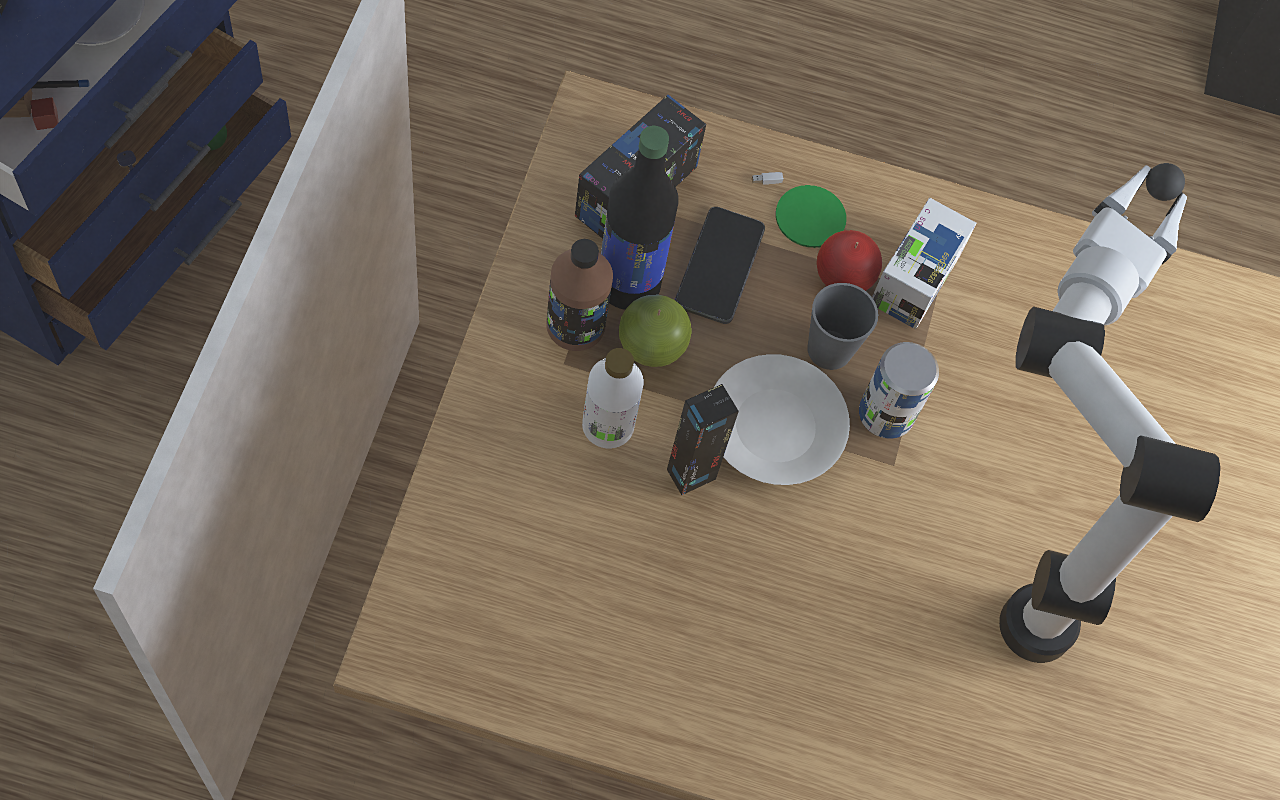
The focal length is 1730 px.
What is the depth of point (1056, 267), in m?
2.116
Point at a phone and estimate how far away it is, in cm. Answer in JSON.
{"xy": [720, 265], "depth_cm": 206.3}
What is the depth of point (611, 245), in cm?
193.1
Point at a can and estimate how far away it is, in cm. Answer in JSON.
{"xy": [898, 390], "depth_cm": 188.5}
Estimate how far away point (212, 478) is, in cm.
193.7
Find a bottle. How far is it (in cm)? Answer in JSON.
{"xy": [640, 222], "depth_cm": 186.3}
